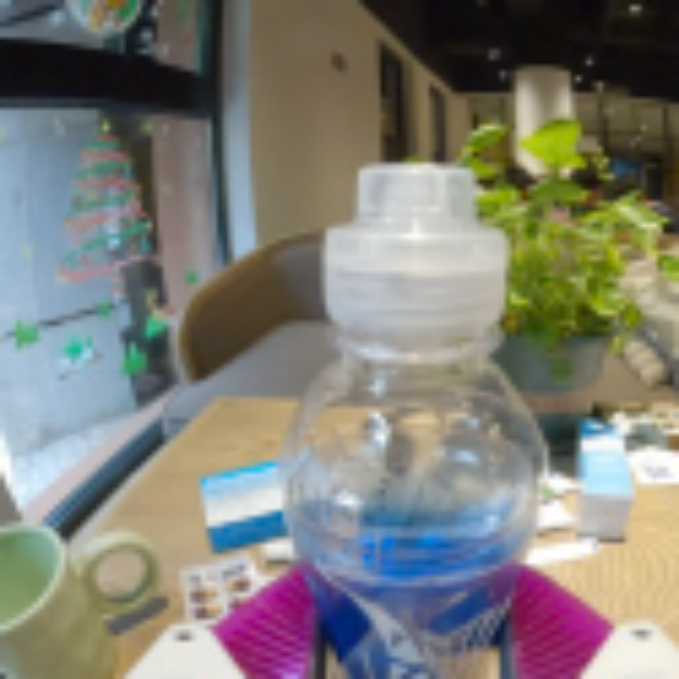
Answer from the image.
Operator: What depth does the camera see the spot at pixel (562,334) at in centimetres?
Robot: 36 cm
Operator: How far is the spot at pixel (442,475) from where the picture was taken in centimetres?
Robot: 8 cm
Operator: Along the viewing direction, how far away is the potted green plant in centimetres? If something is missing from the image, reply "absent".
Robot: 33 cm
